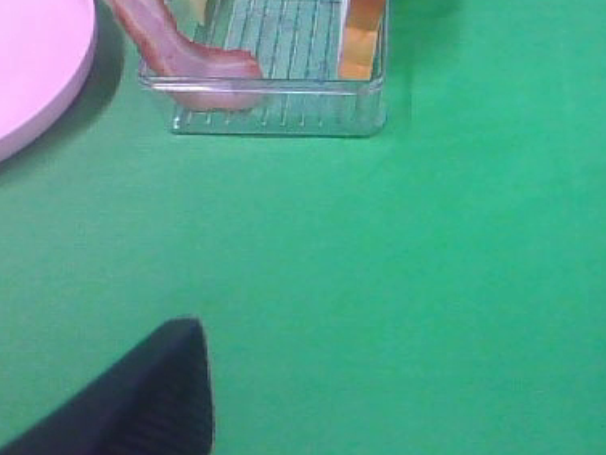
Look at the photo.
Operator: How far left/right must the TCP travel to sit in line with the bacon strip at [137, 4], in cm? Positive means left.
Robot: 14
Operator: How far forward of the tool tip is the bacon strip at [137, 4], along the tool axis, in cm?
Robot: 33
